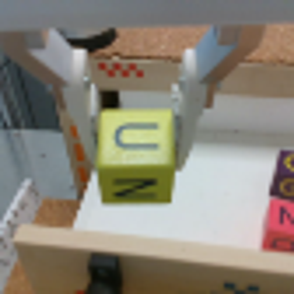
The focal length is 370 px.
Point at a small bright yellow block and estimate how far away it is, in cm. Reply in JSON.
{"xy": [134, 159], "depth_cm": 18.8}
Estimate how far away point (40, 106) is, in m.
1.982
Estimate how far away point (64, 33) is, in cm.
38.0
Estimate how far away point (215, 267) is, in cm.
25.7
